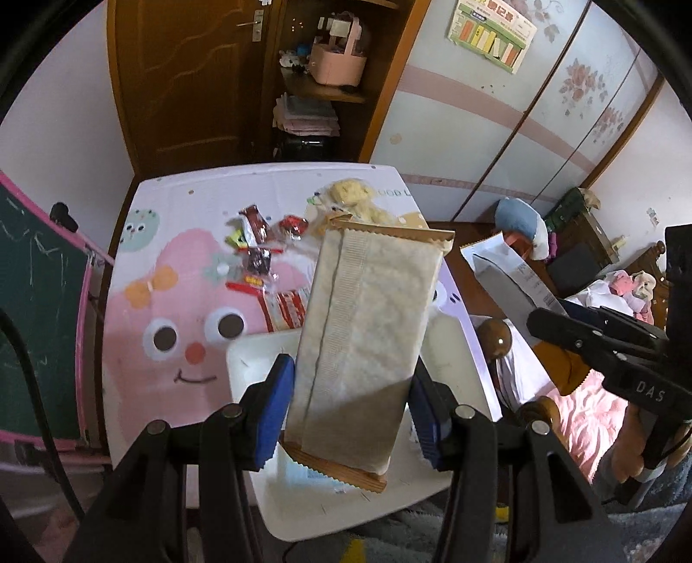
1. Is the beige snack packet narrow enough for the jaws at an opening of 1 in?
No.
2. Relative to the white tray located at (246, 359), is the beige snack packet farther from or closer to the camera?
Closer.
3. Which side of the beige snack packet is the white tray located at (246, 359) on in the image, left or right?
Left.
